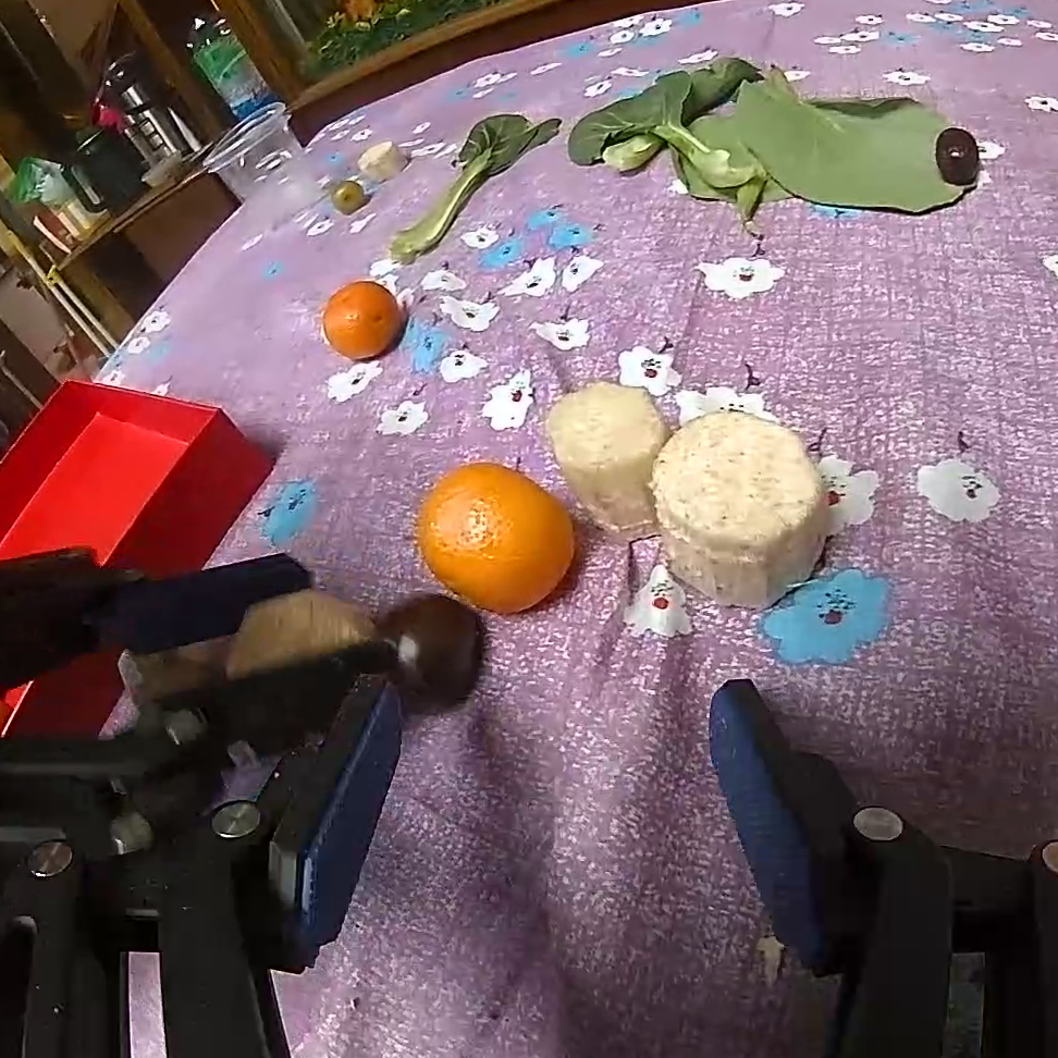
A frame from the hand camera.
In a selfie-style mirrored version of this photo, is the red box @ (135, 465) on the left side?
no
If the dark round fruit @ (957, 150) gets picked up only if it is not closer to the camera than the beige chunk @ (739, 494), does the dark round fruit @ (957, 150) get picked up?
yes
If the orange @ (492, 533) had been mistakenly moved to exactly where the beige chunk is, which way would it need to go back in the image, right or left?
left
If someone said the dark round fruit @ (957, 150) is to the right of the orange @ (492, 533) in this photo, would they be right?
yes
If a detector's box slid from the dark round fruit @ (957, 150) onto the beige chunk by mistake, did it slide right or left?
left
